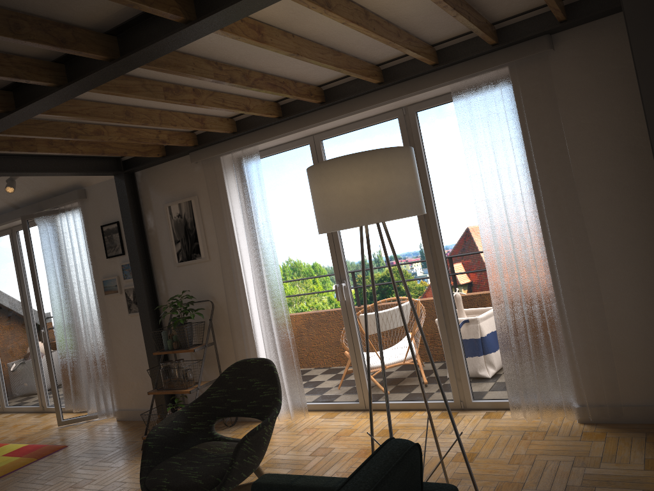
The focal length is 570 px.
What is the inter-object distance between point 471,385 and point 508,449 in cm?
78

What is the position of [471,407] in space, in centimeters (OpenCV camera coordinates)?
(104, 134, 407)

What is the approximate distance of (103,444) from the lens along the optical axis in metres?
5.00

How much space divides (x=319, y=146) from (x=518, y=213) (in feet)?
5.60

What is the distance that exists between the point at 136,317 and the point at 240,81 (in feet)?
10.2

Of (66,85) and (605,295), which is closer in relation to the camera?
(66,85)

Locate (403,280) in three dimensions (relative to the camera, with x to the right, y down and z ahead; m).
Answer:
(0.32, 0.24, 2.32)

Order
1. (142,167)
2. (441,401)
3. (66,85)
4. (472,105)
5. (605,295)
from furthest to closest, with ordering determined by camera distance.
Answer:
(142,167) > (441,401) > (472,105) > (605,295) > (66,85)

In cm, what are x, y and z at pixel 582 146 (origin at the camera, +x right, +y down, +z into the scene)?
(152, -45, 338)

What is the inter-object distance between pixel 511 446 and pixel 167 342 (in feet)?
9.50

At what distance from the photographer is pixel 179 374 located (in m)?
4.71

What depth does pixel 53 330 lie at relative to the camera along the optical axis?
5.95 meters

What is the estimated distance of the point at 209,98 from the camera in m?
3.62

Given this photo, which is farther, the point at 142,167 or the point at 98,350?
the point at 98,350

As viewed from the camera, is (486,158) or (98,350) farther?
(98,350)

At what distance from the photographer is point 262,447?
2.71 m

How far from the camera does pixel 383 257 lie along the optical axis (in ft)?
14.3

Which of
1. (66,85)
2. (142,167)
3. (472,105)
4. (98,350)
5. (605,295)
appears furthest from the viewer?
(98,350)

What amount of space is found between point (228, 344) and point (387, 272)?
5.21ft

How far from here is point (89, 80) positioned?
264 cm

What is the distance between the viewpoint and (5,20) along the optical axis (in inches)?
83.1

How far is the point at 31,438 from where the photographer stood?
5.65 m

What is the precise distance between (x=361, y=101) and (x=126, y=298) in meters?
3.10
